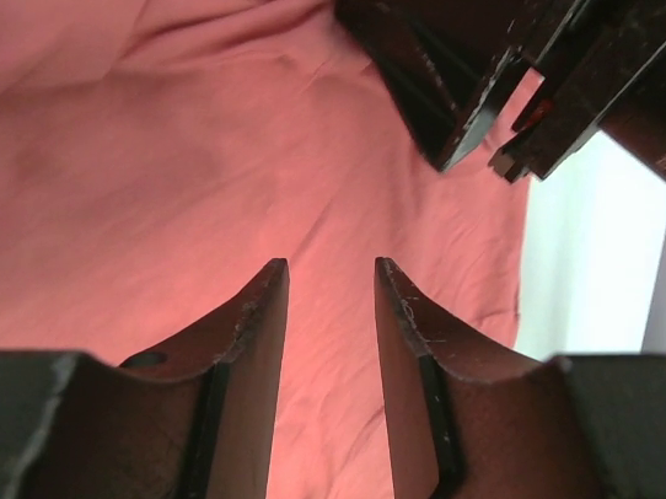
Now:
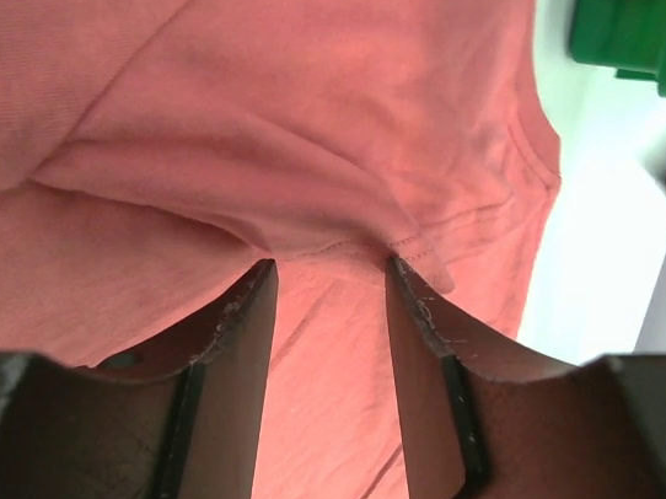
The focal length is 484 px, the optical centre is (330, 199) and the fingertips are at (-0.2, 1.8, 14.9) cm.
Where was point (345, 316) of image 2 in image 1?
[352, 225]
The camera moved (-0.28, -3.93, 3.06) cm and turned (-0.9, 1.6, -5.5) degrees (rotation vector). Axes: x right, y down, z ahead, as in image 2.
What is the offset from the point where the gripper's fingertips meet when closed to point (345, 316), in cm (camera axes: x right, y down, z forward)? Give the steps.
Same point in image 1: (352, 225)
Lens distortion: small
With the camera's turn undone = (352, 225) rotated by (0.9, -1.6, 5.5) degrees = (336, 219)
Parallax in y = 219 - 316 = -97 px
Pixels from centre = 219 - 199 = 20 px
Depth = (focal length * move down - pixels from centre * move ahead) / parallax = (484 * (-3.93) - 20 * 3.06) / (-97) = (-1902.12 - 61.2) / (-97) = -1963.32 / (-97) = 20.2 cm
Right of the camera = (x - centre x) * depth / focal length = (345 - 330) * 20.2 / 484 = 0.6 cm
Down from the camera = (y - centre y) * depth / focal length = (316 - 199) * 20.2 / 484 = 4.9 cm
Offset = (right, down, depth) - fingertips = (0.6, 4.9, 20.2) - (-0.2, 1.8, 14.9) = (0.8, 3.1, 5.3) cm
Would closing now pinch that exact spot? no
